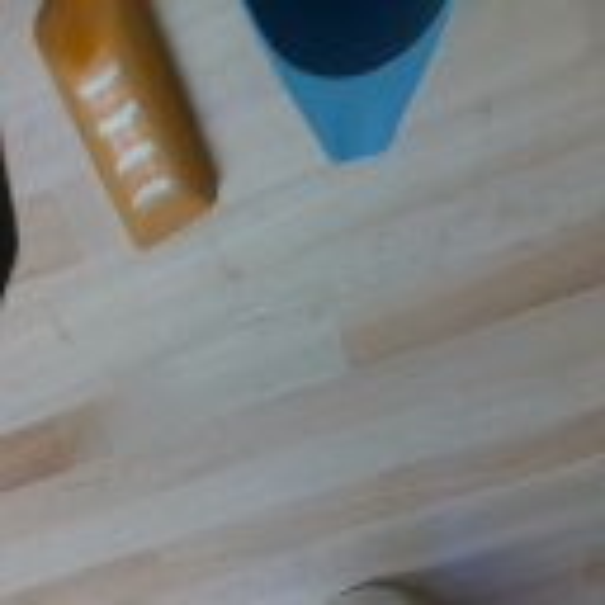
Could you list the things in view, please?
I can see an orange-brown object with light stripes, a blue object with a dark rounded area, a dark object at the left edge, a partly visible rounded object at the bottom edge, and a wooden surface.
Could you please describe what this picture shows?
The picture looks down on a pale wooden surface with an orange-brown object bearing four light stripes, part of a blue object with a dark rounded area, and bits of other objects at the left and bottom edges.
What depth does the camera see point <73, 361> at (cm)? Write numbers in words.
thirty-seven centimetres
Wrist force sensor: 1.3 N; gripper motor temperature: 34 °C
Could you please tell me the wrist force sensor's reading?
The wrist force sensor reads 1.3 N.
Of the orange block at <129, 115> and point <441, 484>, which lies nearer to the camera?
the orange block at <129, 115>
What is the distance between the camera and point <54, 489> (cm)? Write numbers in words.
forty-one centimetres
Tell me the distance from the camera to the point at <352, 68>. I need it in cm. Write numbers in words.
twenty centimetres
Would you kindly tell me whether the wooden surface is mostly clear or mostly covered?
The wooden surface is mostly clear.
